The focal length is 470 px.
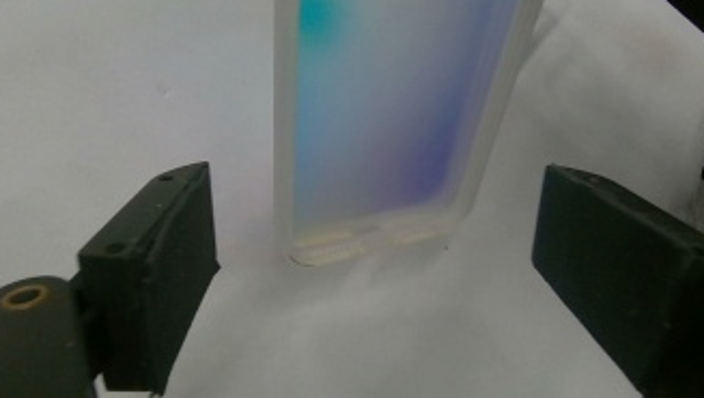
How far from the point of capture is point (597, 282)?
83 mm

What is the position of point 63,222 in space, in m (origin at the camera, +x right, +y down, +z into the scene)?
(-0.099, 0.008, 0.154)

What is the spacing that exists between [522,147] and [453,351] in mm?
126

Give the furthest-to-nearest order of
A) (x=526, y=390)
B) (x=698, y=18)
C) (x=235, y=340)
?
(x=698, y=18) > (x=526, y=390) > (x=235, y=340)

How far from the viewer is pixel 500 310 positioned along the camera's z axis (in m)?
0.21

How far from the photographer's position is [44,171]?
0.16m

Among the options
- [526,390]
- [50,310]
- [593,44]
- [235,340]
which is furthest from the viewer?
[593,44]

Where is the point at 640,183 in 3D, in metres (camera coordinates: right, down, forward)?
(0.176, -0.009, 0.293)

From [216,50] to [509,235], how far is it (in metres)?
0.17

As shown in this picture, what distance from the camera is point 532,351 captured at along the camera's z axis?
21.1 cm

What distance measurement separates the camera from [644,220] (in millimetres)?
74

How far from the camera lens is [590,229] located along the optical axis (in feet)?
0.27

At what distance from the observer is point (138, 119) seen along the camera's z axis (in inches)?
7.09

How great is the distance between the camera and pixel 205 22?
213mm

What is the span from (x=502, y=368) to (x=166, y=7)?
21.8 cm

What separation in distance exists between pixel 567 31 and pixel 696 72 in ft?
0.44

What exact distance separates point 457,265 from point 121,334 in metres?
0.17

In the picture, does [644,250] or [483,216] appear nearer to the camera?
[644,250]

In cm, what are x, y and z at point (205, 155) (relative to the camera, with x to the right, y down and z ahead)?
(-5.9, -1.7, 18.5)

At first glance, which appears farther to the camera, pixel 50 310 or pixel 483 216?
pixel 483 216

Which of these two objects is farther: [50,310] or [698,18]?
[698,18]

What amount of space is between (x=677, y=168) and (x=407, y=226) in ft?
0.71

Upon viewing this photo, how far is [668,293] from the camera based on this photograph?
0.07 metres
